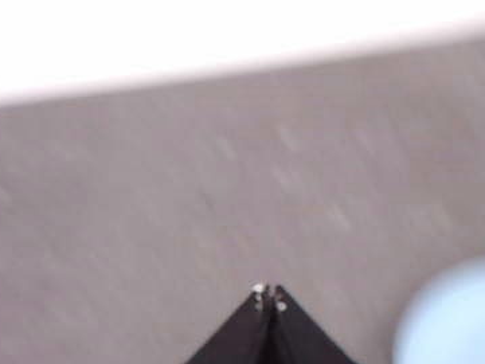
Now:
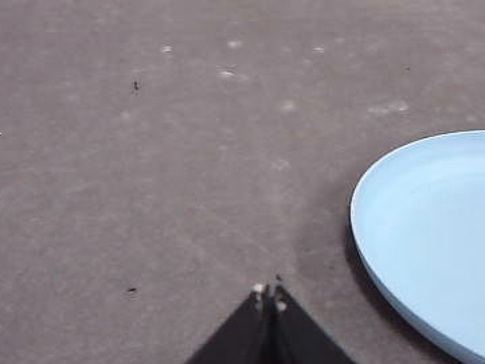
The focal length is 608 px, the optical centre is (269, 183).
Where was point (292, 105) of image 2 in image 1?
[343, 216]
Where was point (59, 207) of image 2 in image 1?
[144, 346]
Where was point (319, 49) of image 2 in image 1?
[368, 142]
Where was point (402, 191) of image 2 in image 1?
[439, 331]
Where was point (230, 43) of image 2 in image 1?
[286, 139]
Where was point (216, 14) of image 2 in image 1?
[273, 101]
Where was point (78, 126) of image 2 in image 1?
[156, 251]
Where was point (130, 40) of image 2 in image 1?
[197, 141]
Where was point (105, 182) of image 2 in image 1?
[180, 316]
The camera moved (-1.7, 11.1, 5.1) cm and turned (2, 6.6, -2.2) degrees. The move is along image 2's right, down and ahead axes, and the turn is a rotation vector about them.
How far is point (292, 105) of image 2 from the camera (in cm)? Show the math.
Match in image 1: (343, 216)
Lens distortion: small
With the camera's turn undone = (343, 216) rotated by (-2, -6.6, 2.2) degrees = (271, 239)
Parallax in y = 239 - 105 = 134 px
Pixels from centre = 239 - 183 = 56 px
Depth = (focal length · move down - pixels from centre · move ahead) / parallax = (608 · 11.1 - 56 · 5.1) / 134 = (6748.8 - 285.6) / 134 = 6463.2 / 134 = 48.2 cm
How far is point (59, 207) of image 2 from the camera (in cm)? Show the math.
Match in image 1: (144, 346)
Lens distortion: small
With the camera's turn undone = (144, 346) rotated by (-2, -6.6, 2.2) degrees = (60, 368)
Parallax in y = 368 - 207 = 161 px
Pixels from centre = 368 - 183 = 185 px
Depth = (focal length · move down - pixels from centre · move ahead) / parallax = (608 · 11.1 - 185 · 5.1) / 161 = (6748.8 - 943.5) / 161 = 5805.3 / 161 = 36.1 cm
